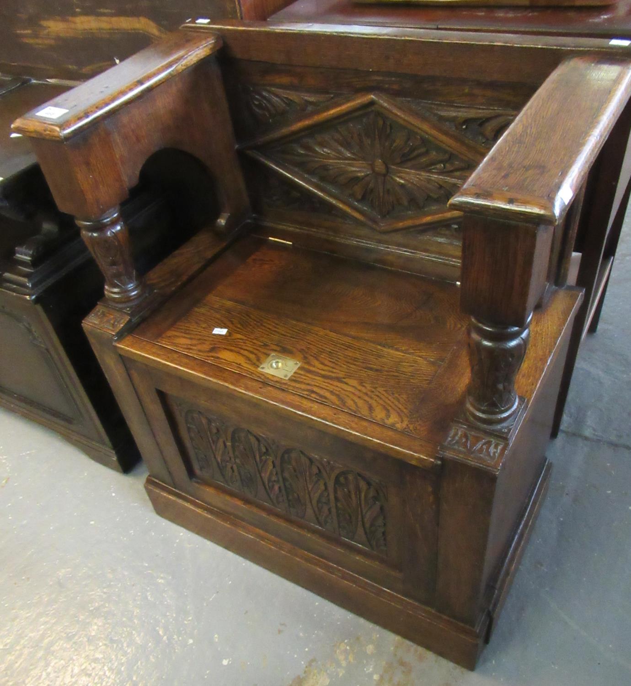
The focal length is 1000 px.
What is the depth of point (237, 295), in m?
2.042
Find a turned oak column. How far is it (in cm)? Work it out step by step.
Pixel: (500, 309)
Edges: (489, 426), (506, 221)
Size in pixels = √((506 - 489)² + (426 - 221)²) = 206 px
Actual size ≈ 31.1 cm
Depth = focal length · actual size / size in pixels = 1000 · 31.1 / 206 = 151.0 cm
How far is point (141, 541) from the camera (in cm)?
226.9
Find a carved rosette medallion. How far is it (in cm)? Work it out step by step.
Pixel: (373, 162)
Edges: (245, 145), (467, 174)
Size in pixels = √((467 - 245)² + (174 - 145)²) = 224 px
Actual size ≈ 44.2 cm
Depth = focal length · actual size / size in pixels = 1000 · 44.2 / 224 = 197.3 cm
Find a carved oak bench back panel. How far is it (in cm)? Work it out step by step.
Pixel: (364, 151)
Edges: (237, 134), (479, 161)
Size in pixels = √((479 - 237)² + (161 - 134)²) = 244 px
Actual size ≈ 48.4 cm
Depth = focal length · actual size / size in pixels = 1000 · 48.4 / 244 = 198.4 cm
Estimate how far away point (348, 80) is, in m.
1.886
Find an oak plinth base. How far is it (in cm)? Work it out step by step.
Pixel: (350, 584)
Edges: (156, 510), (499, 611)
Size in pixels = √((499 - 156)² + (611 - 510)²) = 358 px
Actual size ≈ 74.4 cm
Depth = focal length · actual size / size in pixels = 1000 · 74.4 / 358 = 207.8 cm
